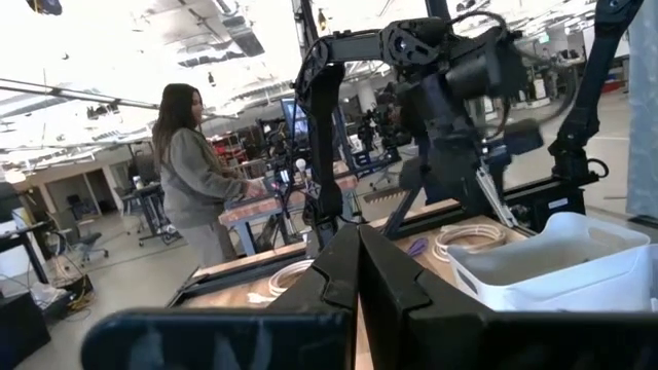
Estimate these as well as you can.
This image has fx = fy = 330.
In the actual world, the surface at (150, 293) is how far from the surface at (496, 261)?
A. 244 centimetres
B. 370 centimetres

B.

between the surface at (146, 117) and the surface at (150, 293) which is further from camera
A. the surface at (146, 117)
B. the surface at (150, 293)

A.

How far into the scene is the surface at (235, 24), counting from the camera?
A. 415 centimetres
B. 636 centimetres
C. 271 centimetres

A.

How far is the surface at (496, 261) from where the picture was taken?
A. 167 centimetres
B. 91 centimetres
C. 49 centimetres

C.

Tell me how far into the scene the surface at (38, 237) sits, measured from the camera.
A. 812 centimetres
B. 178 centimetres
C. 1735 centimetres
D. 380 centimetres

D.

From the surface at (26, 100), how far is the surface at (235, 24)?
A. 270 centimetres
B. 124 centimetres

A.

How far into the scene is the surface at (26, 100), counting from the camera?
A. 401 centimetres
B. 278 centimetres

A.

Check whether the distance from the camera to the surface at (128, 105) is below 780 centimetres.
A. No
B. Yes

B.

